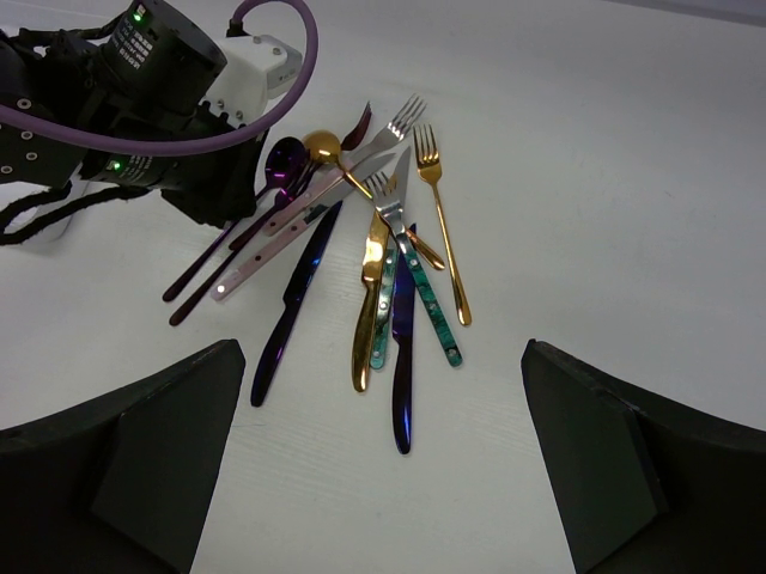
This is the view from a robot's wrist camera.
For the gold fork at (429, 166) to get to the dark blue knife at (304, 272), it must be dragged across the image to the left.
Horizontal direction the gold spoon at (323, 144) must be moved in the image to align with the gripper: right.
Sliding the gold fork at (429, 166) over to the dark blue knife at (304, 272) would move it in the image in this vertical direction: down.
